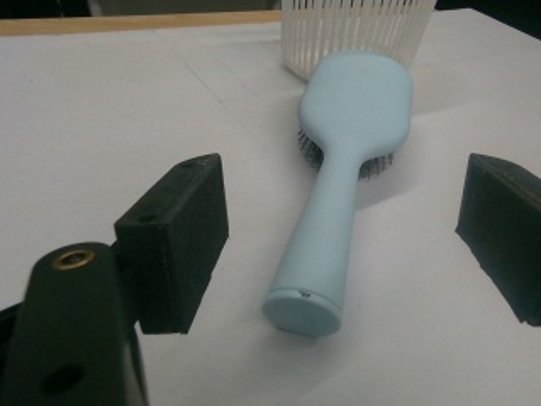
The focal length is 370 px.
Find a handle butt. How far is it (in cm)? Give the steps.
Position in the image: (302, 310)
Edges: (265, 303), (339, 322)
Size in pixels = √((339 − 265)² + (322 − 303)²) = 76 px
Actual size ≈ 2.8 cm
Depth = focal length × actual size ÷ size in pixels = 370 × 2.8 ÷ 76 = 13.6 cm
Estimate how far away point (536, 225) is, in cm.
7.9
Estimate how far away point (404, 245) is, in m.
0.20
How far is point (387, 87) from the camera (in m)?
0.25
